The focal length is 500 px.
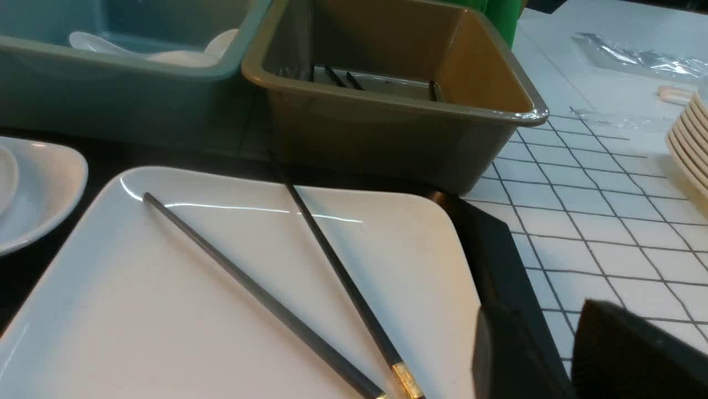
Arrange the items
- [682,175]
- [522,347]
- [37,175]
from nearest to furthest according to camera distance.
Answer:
1. [522,347]
2. [37,175]
3. [682,175]

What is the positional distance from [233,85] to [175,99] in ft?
0.25

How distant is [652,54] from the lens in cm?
84.5

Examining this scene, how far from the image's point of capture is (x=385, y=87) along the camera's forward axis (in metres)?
0.59

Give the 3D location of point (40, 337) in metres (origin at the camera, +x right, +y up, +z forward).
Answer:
(-0.159, -0.063, 0.246)

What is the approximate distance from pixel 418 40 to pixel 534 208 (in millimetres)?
270

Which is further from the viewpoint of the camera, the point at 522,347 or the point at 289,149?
the point at 289,149

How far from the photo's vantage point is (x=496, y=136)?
37.0cm

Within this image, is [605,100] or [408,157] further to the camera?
[605,100]

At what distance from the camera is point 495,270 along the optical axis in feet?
1.04

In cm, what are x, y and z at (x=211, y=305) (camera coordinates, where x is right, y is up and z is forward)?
(-8.6, -5.4, 28.4)

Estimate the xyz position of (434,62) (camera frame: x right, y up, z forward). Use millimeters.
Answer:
(85, 175, 603)

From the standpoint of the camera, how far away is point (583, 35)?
0.88 metres

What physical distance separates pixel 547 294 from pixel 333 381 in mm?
167

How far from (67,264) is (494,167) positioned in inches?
13.91

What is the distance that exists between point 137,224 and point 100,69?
10.7 cm

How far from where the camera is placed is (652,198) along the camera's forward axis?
467 millimetres

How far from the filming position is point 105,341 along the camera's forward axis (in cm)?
25.5

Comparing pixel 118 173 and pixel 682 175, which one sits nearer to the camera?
pixel 118 173

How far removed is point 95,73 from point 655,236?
1.446 ft

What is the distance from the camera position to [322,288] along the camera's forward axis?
0.30m

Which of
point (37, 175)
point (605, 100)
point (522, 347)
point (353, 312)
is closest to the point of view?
point (522, 347)

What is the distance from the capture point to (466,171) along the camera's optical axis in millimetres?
404
